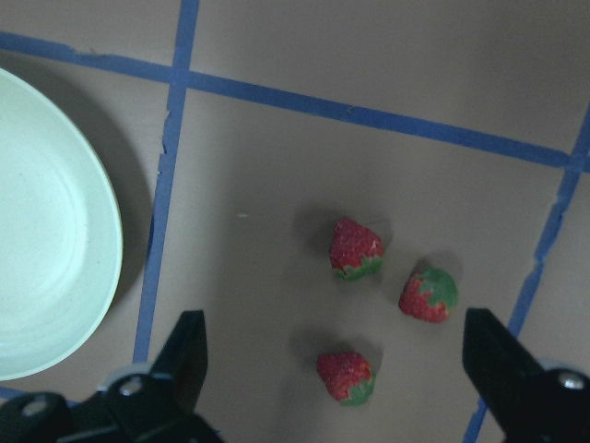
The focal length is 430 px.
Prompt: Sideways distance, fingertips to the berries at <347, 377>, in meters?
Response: Right 0.014 meters

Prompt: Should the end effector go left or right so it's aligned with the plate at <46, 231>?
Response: Left

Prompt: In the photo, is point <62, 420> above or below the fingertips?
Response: Below

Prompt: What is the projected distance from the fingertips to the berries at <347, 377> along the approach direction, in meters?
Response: Roughly 0.089 meters

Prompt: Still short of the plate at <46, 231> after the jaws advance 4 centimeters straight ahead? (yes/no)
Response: Yes

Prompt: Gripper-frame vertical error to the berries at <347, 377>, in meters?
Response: Down 0.077 meters

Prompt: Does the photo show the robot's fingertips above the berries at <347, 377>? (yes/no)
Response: Yes

